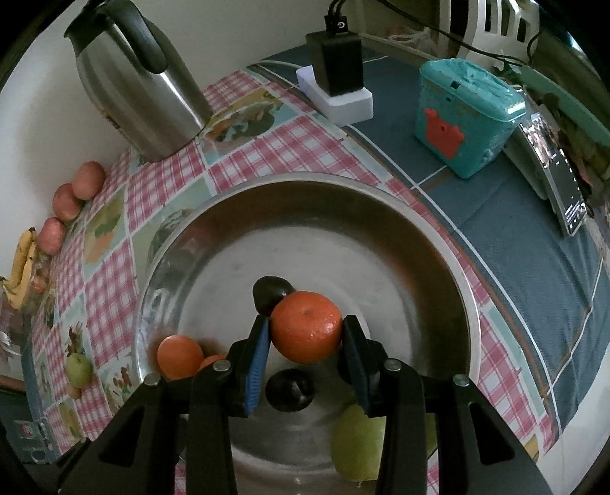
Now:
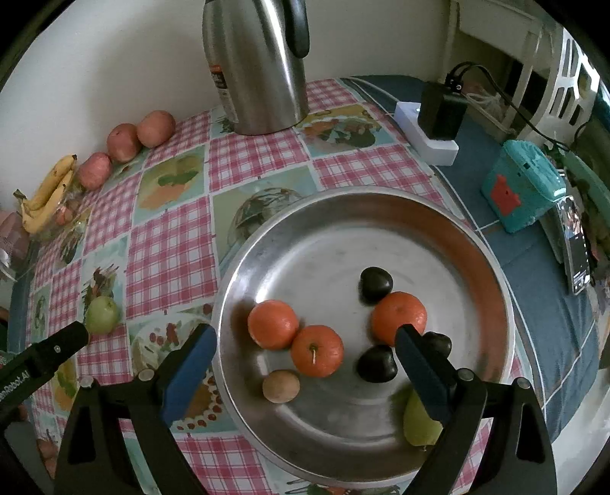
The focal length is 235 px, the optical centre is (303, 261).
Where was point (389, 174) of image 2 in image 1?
[289, 155]
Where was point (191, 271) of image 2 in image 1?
[126, 316]
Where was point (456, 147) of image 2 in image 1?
[368, 95]
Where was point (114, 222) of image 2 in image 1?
[72, 281]
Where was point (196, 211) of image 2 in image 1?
[122, 256]
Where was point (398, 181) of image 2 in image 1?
[299, 160]
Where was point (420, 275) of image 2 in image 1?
[333, 269]
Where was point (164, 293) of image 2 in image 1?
[113, 340]
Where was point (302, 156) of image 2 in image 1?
[200, 167]
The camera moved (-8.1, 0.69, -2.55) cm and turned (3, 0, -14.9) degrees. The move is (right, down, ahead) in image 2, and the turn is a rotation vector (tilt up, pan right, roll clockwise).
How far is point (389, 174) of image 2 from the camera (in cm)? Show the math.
Same point in image 1: (289, 155)
Lens distortion: too large to triangulate
Depth ≈ 22.8 cm
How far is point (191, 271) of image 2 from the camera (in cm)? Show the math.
Same point in image 1: (126, 316)
Lens distortion: too large to triangulate
Depth ≈ 20.5 cm
